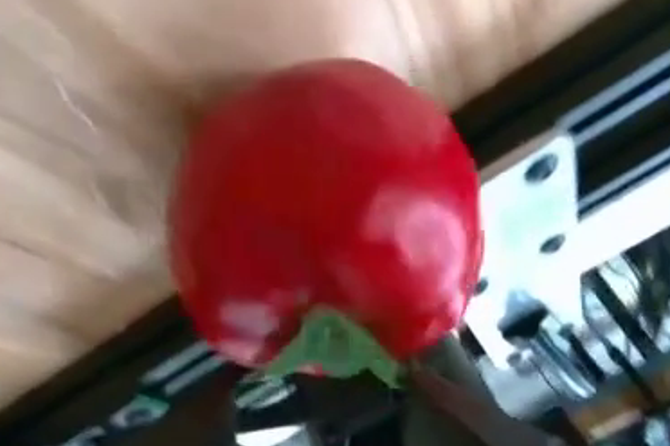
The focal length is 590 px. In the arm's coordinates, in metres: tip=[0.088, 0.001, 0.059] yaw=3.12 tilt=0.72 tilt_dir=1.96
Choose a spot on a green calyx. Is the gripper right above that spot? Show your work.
Green calyx: at (334, 347)
Spot straight below the gripper: (223, 141)
Error right in the picture: about 0.000 m
Error up in the picture: about 0.018 m (measured in the arm's xy plane; from this camera angle, the point appears below the landing spot)
Picture right, in the arm's axes = (cos(yaw), sin(yaw)) = (cos(3.12), sin(3.12)) = (-1.000, 0.022)
Picture up, in the arm's axes = (-sin(yaw), cos(yaw)) = (-0.022, -1.000)
Move = error right * picture right + error up * picture up = 0.000 * (-1.000, 0.022) + 0.018 * (-0.022, -1.000) = (0.000, -0.018) m
Goal = tip + move = (0.088, 0.001) + (0.000, -0.018) = (0.088, -0.017) m
Distance to move = sqrt(0.000^2 + (-0.018)^2) = 0.018 m
Lined up (within 0.02 m)? 0.018 < 0.02, so yes
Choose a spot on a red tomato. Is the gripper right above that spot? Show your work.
Red tomato: at (326, 220)
Spot straight below the gripper: (223, 141)
Error right in the picture: about 0.004 m
Error up in the picture: about 0.029 m (measured in the arm's xy plane; from this camera angle, the point appears below the landing spot)
Picture right, in the arm's axes = (cos(yaw), sin(yaw)) = (cos(3.12), sin(3.12)) = (-1.000, 0.022)
Picture up, in the arm's axes = (-sin(yaw), cos(yaw)) = (-0.022, -1.000)
Move = error right * picture right + error up * picture up = 0.004 * (-1.000, 0.022) + 0.029 * (-0.022, -1.000) = (-0.005, -0.029) m
Goal = tip + move = (0.088, 0.001) + (-0.005, -0.029) = (0.083, -0.028) m
Distance to move = sqrt((-0.005)^2 + (-0.029)^2) = 0.029 m
Lined up (within 0.02 m)? 0.029 >= 0.02, so no
